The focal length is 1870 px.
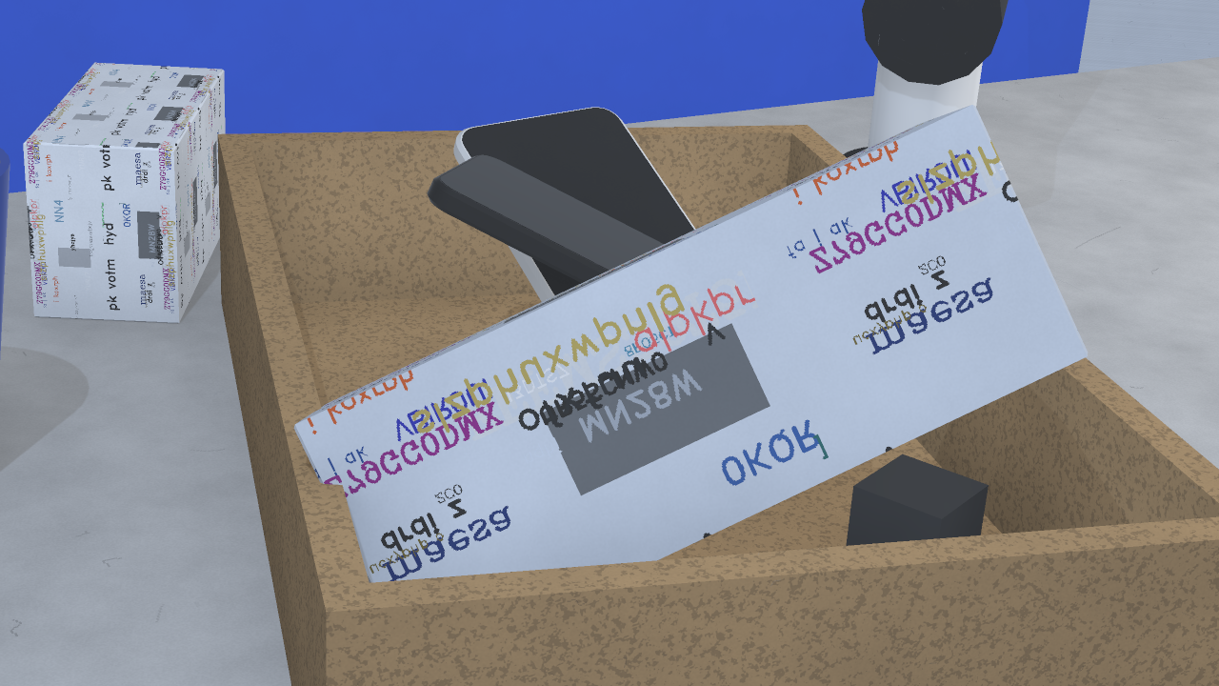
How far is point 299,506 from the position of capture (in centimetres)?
49.0

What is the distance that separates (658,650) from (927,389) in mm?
103

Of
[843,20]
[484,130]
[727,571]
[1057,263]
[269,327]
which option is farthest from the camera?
[843,20]

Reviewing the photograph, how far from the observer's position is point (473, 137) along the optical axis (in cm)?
70.1

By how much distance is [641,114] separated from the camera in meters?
1.291

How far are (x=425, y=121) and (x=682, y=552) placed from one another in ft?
2.094

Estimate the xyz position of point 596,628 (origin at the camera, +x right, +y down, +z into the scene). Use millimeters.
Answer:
(-3, 70, 457)

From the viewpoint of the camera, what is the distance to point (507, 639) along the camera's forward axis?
452mm

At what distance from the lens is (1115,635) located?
1.643ft

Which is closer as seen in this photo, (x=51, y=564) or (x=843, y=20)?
(x=51, y=564)

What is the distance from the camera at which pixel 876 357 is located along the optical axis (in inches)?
19.61

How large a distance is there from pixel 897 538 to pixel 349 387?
0.771ft

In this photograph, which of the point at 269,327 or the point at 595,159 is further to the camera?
the point at 595,159

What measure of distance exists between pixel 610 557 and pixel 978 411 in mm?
209

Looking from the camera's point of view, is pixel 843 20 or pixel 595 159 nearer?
pixel 595 159

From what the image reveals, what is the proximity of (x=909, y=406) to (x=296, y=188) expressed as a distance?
35.9cm

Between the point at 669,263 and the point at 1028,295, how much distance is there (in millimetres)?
96

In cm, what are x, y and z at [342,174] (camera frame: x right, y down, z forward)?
(-11.2, -7.0, 78.1)

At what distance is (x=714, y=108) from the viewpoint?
132.2 centimetres

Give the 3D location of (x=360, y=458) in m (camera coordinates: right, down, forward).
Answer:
(-0.066, 0.031, 0.495)

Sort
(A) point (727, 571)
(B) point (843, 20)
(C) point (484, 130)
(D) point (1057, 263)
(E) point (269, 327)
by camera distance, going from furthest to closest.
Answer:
(B) point (843, 20) > (D) point (1057, 263) > (C) point (484, 130) > (E) point (269, 327) > (A) point (727, 571)

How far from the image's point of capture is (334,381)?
72.7cm

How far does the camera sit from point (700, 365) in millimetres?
497
